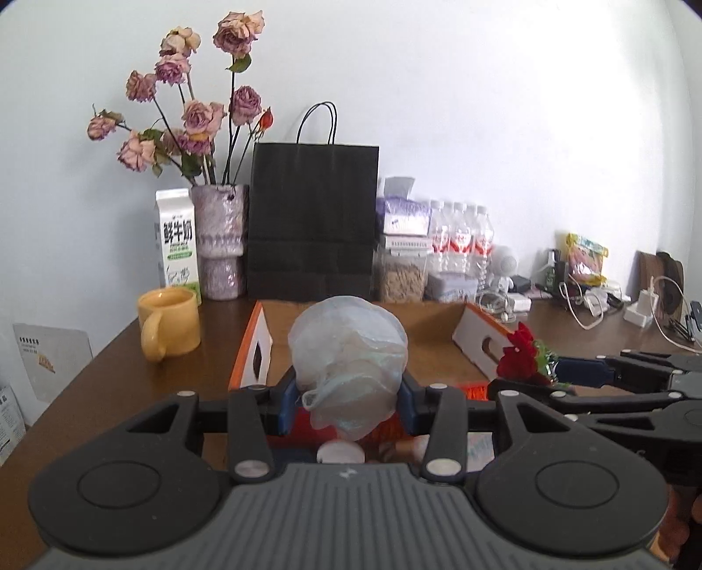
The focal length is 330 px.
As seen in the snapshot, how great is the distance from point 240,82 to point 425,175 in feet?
1.625

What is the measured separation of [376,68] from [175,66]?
1.520ft

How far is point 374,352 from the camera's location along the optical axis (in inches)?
4.80

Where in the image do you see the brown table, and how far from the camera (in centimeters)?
(110, 377), 34.4 centimeters

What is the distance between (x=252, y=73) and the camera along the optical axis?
0.612m

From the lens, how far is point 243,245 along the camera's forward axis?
0.643 m

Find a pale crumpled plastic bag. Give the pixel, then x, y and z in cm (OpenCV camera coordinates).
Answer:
(349, 364), at (0.0, 2.7, 11.9)

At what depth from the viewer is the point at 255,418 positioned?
0.081 m

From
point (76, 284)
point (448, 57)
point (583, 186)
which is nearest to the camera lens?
point (448, 57)

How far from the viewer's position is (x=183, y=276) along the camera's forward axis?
581 mm

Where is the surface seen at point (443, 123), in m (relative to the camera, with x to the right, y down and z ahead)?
(0.230, -0.412, 0.698)

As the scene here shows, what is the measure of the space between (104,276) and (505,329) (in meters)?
0.927

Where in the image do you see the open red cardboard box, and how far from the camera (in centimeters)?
(443, 347), 50.1 centimeters

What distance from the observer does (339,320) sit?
134 mm

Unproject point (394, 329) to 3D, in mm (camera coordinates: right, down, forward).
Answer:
(19, 15, 138)

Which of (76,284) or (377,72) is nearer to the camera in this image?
(377,72)

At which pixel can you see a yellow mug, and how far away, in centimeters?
[169,322], 40.3 centimeters

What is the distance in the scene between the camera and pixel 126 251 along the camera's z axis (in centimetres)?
69.9

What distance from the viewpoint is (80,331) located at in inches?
29.16

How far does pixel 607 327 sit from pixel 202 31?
1222 mm

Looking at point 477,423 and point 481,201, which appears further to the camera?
point 481,201

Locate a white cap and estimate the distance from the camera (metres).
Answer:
(340, 452), 0.261 metres
